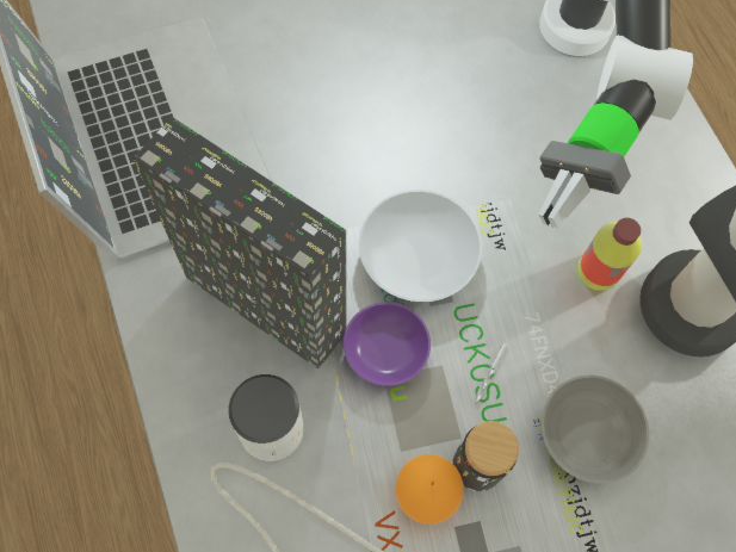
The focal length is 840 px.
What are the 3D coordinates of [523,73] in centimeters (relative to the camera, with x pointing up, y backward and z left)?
(29.1, -119.1, -22.2)

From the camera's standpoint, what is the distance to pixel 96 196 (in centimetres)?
106.6

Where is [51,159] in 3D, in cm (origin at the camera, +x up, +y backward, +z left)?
(12.9, -93.8, 34.8)

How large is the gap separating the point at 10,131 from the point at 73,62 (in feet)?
3.820

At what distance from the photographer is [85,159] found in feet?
3.600

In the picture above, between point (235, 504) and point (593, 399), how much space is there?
1.427 ft

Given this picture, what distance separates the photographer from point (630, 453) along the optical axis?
96.4 centimetres

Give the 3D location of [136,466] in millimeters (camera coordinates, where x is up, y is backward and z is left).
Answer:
(-422, -1878, 511)

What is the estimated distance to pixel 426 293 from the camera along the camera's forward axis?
3.405ft

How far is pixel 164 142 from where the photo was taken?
2.604 feet

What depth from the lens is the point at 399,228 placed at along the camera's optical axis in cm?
108.2

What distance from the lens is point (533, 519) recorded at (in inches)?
37.45

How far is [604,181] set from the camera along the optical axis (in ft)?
2.956

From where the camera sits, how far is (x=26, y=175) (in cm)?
215.2

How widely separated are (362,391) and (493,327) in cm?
18.3

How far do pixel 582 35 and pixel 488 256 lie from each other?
1.198ft

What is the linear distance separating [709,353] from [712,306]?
0.087 meters
